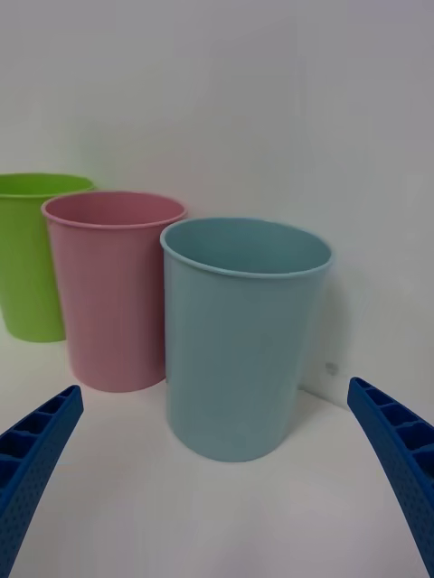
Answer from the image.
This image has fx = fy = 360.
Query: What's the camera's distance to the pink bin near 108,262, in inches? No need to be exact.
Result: 15 inches
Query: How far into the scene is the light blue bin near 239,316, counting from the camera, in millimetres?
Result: 293 millimetres
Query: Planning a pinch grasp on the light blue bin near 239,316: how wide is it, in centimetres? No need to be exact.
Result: 14 centimetres
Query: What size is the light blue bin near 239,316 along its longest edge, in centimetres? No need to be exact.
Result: 26 centimetres
